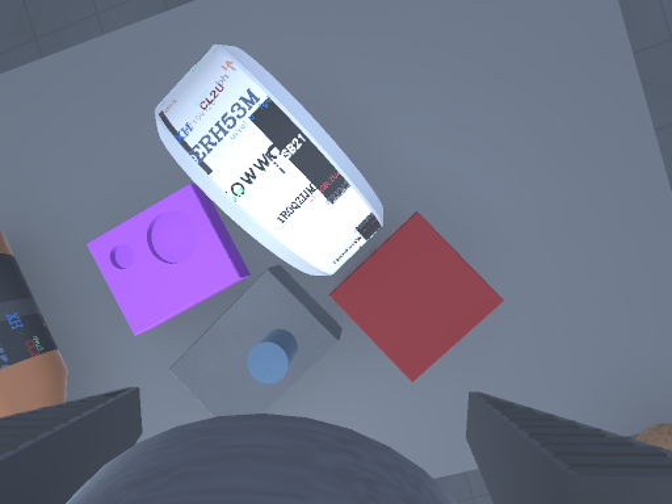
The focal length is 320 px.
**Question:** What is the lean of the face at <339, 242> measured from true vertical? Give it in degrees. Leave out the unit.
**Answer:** 30

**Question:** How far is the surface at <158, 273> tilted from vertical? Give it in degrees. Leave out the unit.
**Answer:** 90

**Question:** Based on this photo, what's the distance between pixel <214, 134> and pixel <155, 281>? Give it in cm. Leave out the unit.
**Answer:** 10.6

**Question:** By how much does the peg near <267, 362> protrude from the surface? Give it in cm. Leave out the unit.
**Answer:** 1.9

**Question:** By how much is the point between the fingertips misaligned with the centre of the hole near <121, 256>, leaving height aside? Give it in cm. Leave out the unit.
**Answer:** 11.1

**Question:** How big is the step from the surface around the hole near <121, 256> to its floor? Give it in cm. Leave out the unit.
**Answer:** 0.3

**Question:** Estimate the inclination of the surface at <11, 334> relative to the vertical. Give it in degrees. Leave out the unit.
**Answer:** 16

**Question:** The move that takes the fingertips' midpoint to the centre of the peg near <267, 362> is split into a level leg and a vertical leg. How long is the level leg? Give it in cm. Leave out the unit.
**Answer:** 2.0

